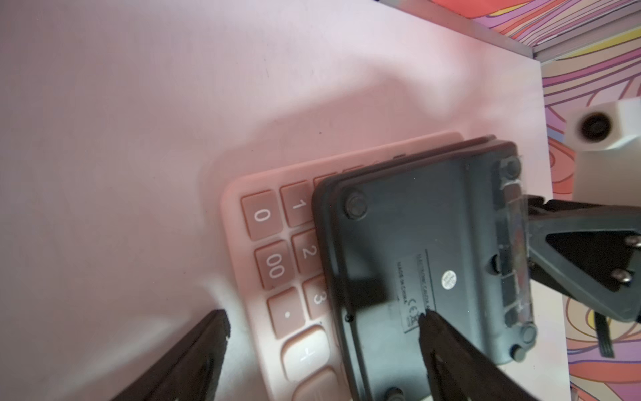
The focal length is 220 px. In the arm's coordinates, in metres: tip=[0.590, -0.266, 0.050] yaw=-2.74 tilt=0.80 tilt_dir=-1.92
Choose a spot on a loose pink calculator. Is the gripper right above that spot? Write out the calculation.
Loose pink calculator: at (270, 243)
Spot straight below the gripper: (308, 315)
Gap right in the picture ≈ -0.017 m
Gap up in the picture ≈ 0.031 m
Picture right, in the arm's axes = (cos(yaw), sin(yaw)) = (cos(-2.74), sin(-2.74)) = (-0.920, -0.391)
Picture up, in the arm's axes = (-sin(yaw), cos(yaw)) = (0.391, -0.920)
Move = gap right · picture right + gap up · picture up = -0.017 · (-0.920, -0.391) + 0.031 · (0.391, -0.920) = (0.028, -0.022) m
Goal = tip + move = (0.590, -0.266) + (0.028, -0.022) = (0.618, -0.288) m
Length of the move = √(0.028² + (-0.022)²) = 0.036 m
Lined up (within 0.02 m)? 0.036 ≥ 0.02, so no
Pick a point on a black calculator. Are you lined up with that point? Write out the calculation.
Black calculator: at (416, 243)
Spot straight below the gripper: (308, 315)
Gap right in the picture ≈ 0.040 m
Gap up in the picture ≈ 0.031 m
Picture right, in the arm's axes = (cos(yaw), sin(yaw)) = (cos(-2.74), sin(-2.74)) = (-0.920, -0.391)
Picture up, in the arm's axes = (-sin(yaw), cos(yaw)) = (0.391, -0.920)
Move = gap right · picture right + gap up · picture up = 0.040 · (-0.920, -0.391) + 0.031 · (0.391, -0.920) = (-0.025, -0.044) m
Goal = tip + move = (0.590, -0.266) + (-0.025, -0.044) = (0.565, -0.310) m
Length of the move = √((-0.025)² + (-0.044)²) = 0.051 m
Lined up (within 0.02 m)? 0.051 ≥ 0.02, so no
